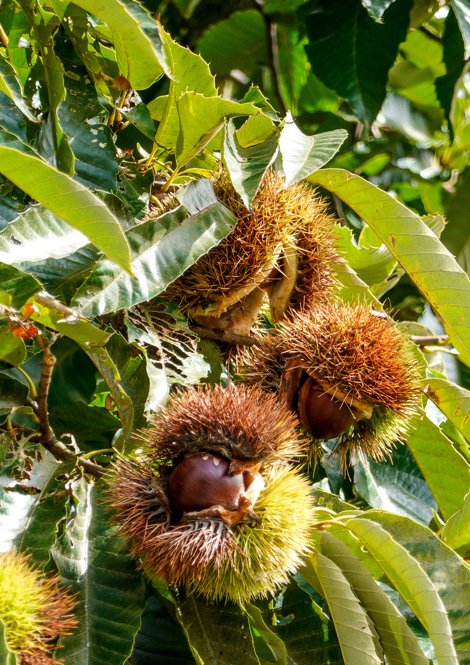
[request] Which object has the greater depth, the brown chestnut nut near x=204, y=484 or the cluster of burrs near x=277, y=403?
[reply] Given the brown chestnut nut near x=204, y=484 and the cluster of burrs near x=277, y=403, the farther one from the lens is the cluster of burrs.
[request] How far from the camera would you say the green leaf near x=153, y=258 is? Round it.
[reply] The green leaf near x=153, y=258 lies at roughly 31 cm from the camera.
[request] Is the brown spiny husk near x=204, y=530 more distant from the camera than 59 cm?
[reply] No.
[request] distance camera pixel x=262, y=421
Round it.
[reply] In camera coordinates, pixel x=262, y=421 has a depth of 30 cm.
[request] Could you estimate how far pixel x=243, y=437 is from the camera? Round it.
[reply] Pixel x=243, y=437 lies at roughly 30 cm from the camera.
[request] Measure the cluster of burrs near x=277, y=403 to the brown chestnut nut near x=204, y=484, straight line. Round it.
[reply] Between the cluster of burrs near x=277, y=403 and the brown chestnut nut near x=204, y=484, the distance is 6 cm.
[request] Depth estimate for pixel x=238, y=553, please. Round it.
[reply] From the lens, pixel x=238, y=553 is about 28 cm away.
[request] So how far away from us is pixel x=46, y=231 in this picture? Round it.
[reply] From the viewpoint of this photo, pixel x=46, y=231 is 28 cm away.
